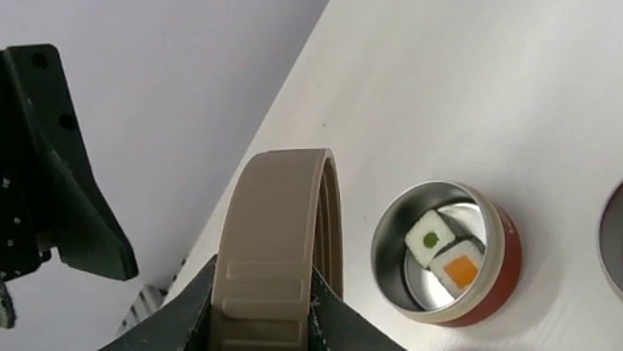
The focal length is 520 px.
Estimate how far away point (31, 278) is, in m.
0.778
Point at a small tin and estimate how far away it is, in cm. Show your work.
Location: (409, 285)
Edges: (384, 215), (508, 298)
Size in the image = sqrt((508 - 384)^2 + (298 - 215)^2) = 149 px
Actual size: about 11.9 cm
Distance = focal length * actual size / size in the image = 520 * 11.9 / 149 = 41.5 cm
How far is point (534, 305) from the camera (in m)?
0.386
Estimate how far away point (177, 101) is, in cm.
76.5
